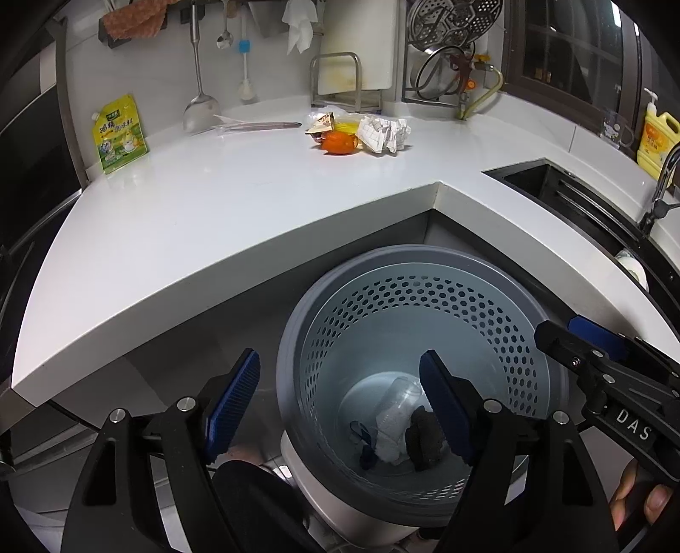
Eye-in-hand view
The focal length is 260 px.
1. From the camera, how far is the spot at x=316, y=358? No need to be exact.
0.26 m
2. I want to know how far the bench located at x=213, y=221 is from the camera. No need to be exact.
0.19 m
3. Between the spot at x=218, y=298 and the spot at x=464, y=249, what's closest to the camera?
the spot at x=218, y=298
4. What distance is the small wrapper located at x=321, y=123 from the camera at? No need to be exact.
0.30 m
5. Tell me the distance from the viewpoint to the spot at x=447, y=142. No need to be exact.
0.39 m
